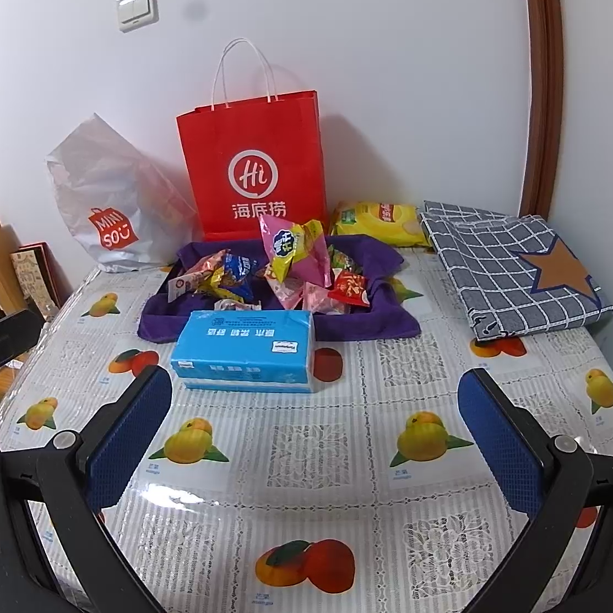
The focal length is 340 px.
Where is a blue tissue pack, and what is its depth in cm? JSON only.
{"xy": [233, 350], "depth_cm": 34.9}
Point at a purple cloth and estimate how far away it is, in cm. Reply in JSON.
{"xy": [163, 320], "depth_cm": 43.2}
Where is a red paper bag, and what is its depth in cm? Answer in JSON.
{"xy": [254, 159], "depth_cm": 51.8}
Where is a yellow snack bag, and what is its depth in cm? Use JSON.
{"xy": [392, 223], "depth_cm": 60.0}
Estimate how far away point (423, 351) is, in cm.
39.9
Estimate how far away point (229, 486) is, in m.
0.270
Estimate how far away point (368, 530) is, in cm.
22.7
